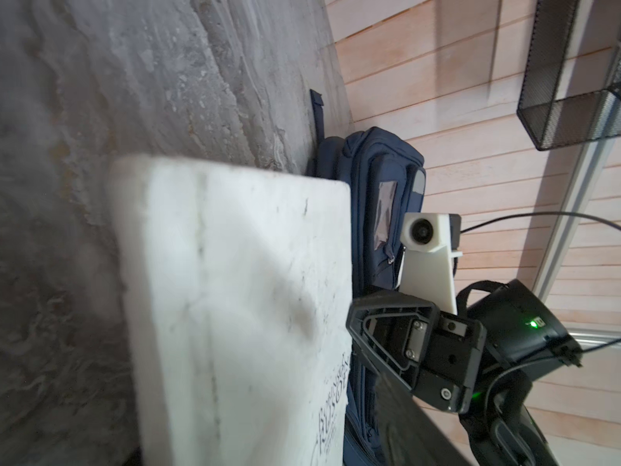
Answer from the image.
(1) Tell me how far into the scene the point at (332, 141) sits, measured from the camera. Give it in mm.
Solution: 303 mm
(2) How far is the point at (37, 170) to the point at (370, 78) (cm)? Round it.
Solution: 51 cm
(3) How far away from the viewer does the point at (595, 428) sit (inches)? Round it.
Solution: 28 in
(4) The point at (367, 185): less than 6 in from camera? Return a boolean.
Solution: False
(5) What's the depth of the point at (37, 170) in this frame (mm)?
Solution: 84 mm
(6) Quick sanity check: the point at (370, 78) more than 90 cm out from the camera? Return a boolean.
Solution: False
